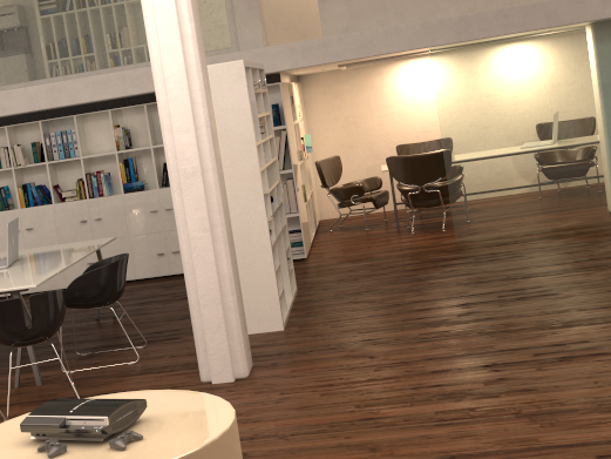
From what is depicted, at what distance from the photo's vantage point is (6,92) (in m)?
14.1

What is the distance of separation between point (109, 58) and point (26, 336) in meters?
7.41

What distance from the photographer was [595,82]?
1404 cm

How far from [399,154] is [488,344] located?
9.36m

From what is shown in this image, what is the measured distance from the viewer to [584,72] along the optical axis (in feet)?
46.0

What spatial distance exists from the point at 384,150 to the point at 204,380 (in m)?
10.5

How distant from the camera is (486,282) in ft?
37.5

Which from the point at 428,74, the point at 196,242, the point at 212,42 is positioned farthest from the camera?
the point at 428,74

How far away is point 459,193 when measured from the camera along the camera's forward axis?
14329 millimetres

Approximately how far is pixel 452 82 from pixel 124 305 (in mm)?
5256

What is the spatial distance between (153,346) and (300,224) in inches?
177

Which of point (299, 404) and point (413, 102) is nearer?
point (299, 404)

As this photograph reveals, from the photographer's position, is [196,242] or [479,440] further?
[196,242]

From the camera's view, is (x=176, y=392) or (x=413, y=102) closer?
(x=176, y=392)

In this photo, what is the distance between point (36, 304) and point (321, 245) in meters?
7.78

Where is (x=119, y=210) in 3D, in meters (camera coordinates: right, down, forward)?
(-2.65, -0.27, 14.65)

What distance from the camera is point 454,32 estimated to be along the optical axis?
44.8ft

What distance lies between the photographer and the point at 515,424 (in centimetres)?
684

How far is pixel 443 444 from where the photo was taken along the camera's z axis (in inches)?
261

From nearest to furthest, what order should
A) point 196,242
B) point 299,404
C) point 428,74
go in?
1. point 299,404
2. point 196,242
3. point 428,74

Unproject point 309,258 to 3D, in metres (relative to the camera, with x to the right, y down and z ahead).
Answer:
(0.04, 0.41, 14.71)

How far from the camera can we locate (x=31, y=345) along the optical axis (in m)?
8.66

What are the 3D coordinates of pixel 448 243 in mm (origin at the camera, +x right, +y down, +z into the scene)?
(1912, 186, 14341)
